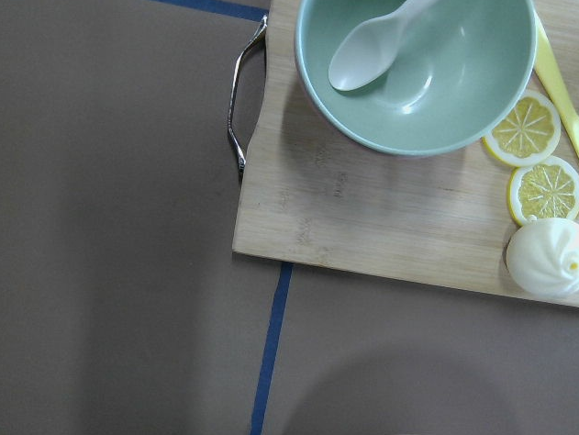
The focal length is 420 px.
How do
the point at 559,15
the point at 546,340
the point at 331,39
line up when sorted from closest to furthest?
the point at 331,39, the point at 559,15, the point at 546,340

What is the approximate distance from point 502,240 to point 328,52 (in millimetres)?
189

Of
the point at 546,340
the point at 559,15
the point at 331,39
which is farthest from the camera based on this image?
the point at 546,340

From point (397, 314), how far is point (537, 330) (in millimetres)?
112

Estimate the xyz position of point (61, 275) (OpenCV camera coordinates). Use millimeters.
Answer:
(-170, 44, 317)

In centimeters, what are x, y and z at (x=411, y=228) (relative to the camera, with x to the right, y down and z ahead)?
(9.1, 0.9, 31.6)

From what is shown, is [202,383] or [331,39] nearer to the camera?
[331,39]

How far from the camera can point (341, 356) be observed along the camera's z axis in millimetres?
328

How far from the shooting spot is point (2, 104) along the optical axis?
0.31 m

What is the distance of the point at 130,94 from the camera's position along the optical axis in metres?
0.31

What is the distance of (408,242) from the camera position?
316mm

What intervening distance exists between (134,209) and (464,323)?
0.27 meters

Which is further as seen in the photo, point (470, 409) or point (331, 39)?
point (470, 409)

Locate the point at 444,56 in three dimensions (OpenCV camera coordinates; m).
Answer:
(0.103, -0.107, 0.282)

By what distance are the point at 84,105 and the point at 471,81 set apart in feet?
0.89

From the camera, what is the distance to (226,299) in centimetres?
32.3

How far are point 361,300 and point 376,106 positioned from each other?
0.14m

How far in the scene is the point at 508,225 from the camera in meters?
0.32

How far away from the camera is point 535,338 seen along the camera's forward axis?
1.093 feet

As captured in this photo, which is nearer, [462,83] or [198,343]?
[462,83]

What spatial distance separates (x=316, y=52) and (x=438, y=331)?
22.5cm

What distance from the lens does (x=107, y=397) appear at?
32.3 centimetres

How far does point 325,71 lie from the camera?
0.28 metres
